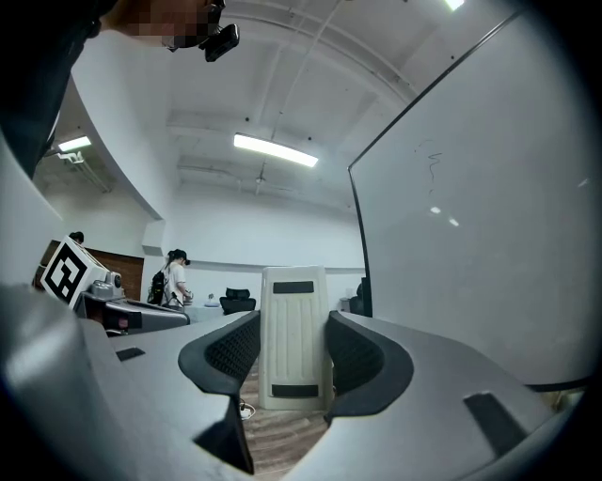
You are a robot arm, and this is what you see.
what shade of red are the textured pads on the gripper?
black

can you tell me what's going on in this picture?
a gripper is closed around a pale, ribbed object with dark strips near its top and bottom. there's a big whiteboard on the right, and a person in a cap stands in the background of a white room with ceiling lights. part of another person is visible up close at the top left.

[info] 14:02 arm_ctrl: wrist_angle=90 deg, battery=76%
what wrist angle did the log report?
90 deg

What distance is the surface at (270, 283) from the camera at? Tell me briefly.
0.1 metres from the camera.

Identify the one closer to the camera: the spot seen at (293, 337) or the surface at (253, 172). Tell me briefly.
the spot seen at (293, 337)

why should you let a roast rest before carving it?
resting helps the meat hold on to its juices, so less runs out when you cut it.

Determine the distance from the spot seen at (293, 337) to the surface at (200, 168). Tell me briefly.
~3.2 metres

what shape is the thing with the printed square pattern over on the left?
a cube

